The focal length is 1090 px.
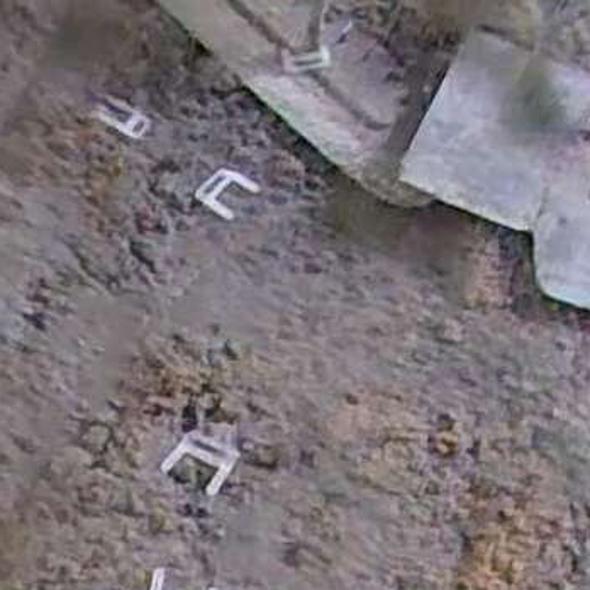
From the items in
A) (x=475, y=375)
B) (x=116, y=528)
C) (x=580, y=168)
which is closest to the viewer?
(x=116, y=528)

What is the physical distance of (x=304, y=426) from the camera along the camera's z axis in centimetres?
56.4

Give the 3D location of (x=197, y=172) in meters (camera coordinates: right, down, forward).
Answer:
(-0.060, -0.075, 0.673)

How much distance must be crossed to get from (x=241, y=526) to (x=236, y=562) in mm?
18

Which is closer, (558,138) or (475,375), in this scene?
(475,375)

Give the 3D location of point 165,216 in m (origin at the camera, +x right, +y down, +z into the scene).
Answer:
(-0.076, -0.046, 0.646)

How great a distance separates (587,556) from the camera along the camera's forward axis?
0.53 meters

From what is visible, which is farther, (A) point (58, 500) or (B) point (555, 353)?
(B) point (555, 353)

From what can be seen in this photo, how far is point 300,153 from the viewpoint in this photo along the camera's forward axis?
68.8 cm

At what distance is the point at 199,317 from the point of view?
0.61m

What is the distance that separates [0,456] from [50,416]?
34 millimetres

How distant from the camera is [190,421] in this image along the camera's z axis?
1.840 feet

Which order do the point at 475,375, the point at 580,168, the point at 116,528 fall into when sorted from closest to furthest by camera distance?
the point at 116,528 → the point at 475,375 → the point at 580,168

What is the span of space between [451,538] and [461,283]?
15.9 centimetres

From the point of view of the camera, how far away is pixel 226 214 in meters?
0.66

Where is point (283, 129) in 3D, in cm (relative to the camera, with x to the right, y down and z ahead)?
(-0.7, -10.3, 69.1)

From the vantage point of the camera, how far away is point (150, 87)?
2.299 feet

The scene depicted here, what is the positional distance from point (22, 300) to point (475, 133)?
0.953 ft

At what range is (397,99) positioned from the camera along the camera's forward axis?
2.334ft

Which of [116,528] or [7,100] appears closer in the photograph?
[116,528]

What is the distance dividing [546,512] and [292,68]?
0.35 m

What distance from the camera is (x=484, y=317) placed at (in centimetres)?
61.8

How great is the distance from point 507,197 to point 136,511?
28.4cm
